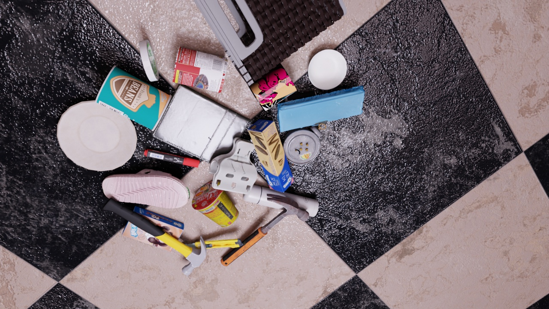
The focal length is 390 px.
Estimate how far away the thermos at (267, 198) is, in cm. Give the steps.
Edges: (244, 194), (317, 212)
True size across the view ≈ 22.1 cm
Size in pixels = √((317 − 244)² + (212 − 194)²) = 75 px
Distance from the camera = focal length × true size ÷ size in pixels = 390 × 22.1 ÷ 75 = 114.9 cm
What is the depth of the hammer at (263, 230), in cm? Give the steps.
Edges: (220, 262), (308, 212)
True size across the view ≈ 29.6 cm
Size in pixels = √((308 − 220)² + (262 − 212)²) = 101 px
Distance from the camera = focal length × true size ÷ size in pixels = 390 × 29.6 ÷ 101 = 114.3 cm
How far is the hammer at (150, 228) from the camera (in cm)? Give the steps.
Edges: (110, 198), (197, 267)
True size across the view ≈ 30.9 cm
Size in pixels = √((197 − 110)² + (267 − 198)²) = 111 px
Distance from the camera = focal length × true size ÷ size in pixels = 390 × 30.9 ÷ 111 = 108.6 cm
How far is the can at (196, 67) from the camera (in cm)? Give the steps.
Edges: (175, 64), (225, 76)
True size across the view ≈ 12.5 cm
Size in pixels = √((225 − 175)² + (76 − 64)²) = 51 px
Distance from the camera = focal length × true size ÷ size in pixels = 390 × 12.5 ÷ 51 = 95.6 cm
